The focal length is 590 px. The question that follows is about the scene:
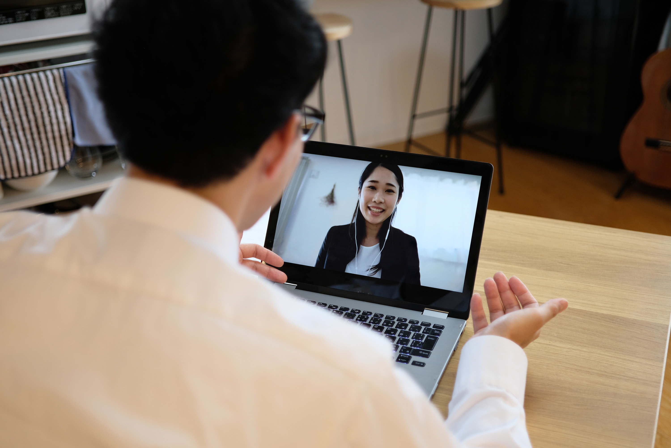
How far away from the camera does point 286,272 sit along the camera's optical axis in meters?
0.94

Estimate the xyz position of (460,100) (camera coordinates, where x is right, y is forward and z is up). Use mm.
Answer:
(654, 3070, 644)

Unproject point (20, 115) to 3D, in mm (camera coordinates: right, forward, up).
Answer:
(-935, 1740, 321)

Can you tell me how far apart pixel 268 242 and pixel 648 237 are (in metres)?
0.67

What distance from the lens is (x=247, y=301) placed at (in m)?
0.41

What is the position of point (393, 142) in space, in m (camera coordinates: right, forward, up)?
(0.33, 3.41, 0.47)

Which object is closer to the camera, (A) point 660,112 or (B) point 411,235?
(B) point 411,235

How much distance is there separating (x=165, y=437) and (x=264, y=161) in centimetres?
23

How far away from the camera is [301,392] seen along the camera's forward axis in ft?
1.32

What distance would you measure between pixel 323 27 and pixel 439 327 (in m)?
0.46

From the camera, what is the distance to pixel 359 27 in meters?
3.00

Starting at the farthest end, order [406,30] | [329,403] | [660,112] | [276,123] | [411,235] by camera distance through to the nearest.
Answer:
[406,30] > [660,112] > [411,235] > [276,123] > [329,403]

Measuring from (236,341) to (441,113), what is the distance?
10.7 ft

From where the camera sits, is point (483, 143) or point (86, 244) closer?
point (86, 244)

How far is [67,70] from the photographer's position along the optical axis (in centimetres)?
178

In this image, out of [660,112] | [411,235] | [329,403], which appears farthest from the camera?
[660,112]

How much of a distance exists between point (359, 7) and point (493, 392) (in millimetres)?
2674

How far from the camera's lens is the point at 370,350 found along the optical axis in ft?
1.35

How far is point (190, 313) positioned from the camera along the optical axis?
1.33 feet

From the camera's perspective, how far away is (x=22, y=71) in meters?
1.73

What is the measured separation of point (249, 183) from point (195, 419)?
20 cm

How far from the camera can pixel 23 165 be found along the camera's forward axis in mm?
1791

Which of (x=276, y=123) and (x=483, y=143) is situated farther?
(x=483, y=143)
